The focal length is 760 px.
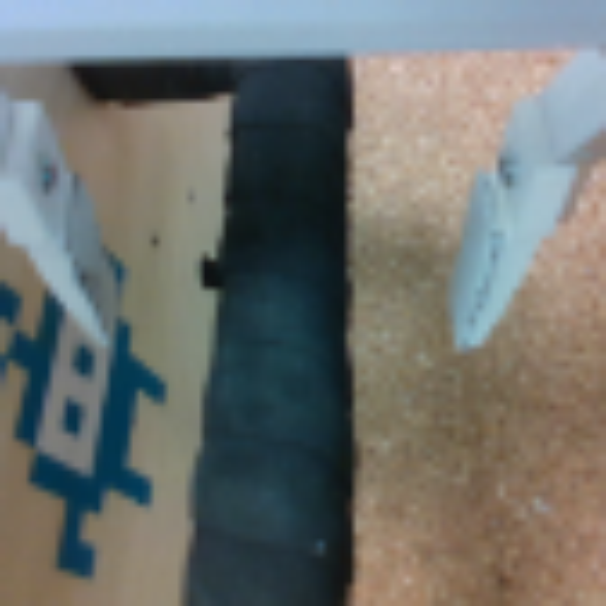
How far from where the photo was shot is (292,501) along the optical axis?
13.2 cm

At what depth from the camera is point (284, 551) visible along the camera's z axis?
129 millimetres

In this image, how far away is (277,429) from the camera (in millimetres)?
138

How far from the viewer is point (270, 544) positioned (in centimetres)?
12.9

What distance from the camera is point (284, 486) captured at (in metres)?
0.13

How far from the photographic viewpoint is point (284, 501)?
0.13 m

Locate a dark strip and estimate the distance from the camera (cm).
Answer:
[270,364], 14.3 cm
